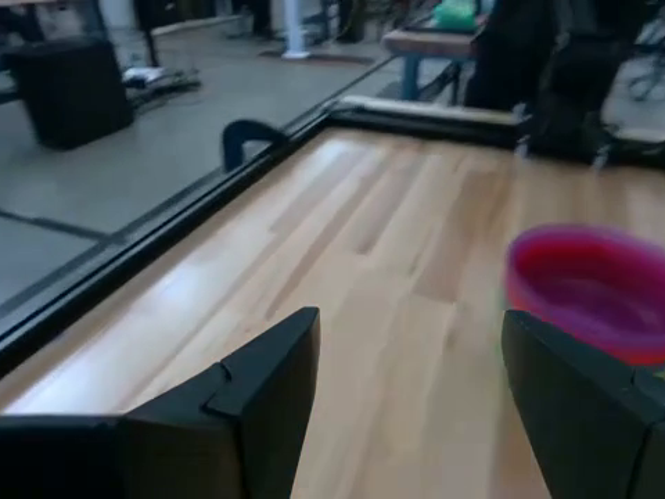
Question: is the camera less than 80cm away from the spot at pixel (x=363, y=212)
(1) Yes (2) No
Answer: (1)

Question: Depth estimate for the spot at pixel (x=27, y=298), please.
(1) 373.8cm (2) 777.4cm (3) 86.4cm (4) 179.7cm
Answer: (4)

Question: Checking: how far is the spot at pixel (x=521, y=69) from my camera right now?
(1) 270.5cm (2) 74.2cm (3) 141.7cm (4) 516.6cm
Answer: (2)

Question: Please determine how far apart the spot at pixel (x=27, y=298) and the spot at pixel (x=223, y=232) are.
(1) 169.0cm (2) 272.0cm
Answer: (1)

Question: Which is at less depth: the spot at pixel (x=223, y=232) or the spot at pixel (x=136, y=221)?
(1) the spot at pixel (x=223, y=232) (2) the spot at pixel (x=136, y=221)
Answer: (1)

Question: The spot at pixel (x=632, y=272) — depth?
(1) 29.0cm (2) 17.2cm (3) 10.2cm
Answer: (1)

